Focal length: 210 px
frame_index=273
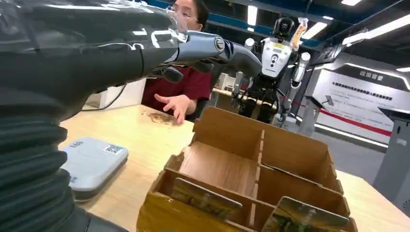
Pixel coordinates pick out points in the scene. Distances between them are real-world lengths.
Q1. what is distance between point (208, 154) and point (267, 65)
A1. roughly 181.9 centimeters

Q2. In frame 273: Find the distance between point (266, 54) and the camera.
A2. roughly 194.3 centimeters

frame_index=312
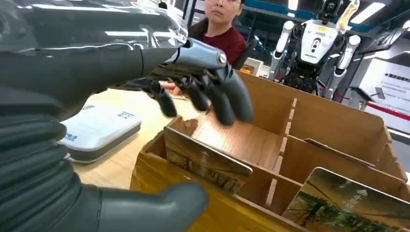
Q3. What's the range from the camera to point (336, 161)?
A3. roughly 19.4 centimeters

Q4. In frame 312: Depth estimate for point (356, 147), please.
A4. roughly 24.4 centimeters

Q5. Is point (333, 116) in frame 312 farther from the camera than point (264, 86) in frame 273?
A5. no

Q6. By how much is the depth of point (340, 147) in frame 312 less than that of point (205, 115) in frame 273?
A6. 7.4 centimeters

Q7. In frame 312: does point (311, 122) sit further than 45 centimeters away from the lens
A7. no

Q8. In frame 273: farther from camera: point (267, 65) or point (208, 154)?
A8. point (267, 65)

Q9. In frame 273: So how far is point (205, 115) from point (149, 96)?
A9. roughly 57.0 centimeters

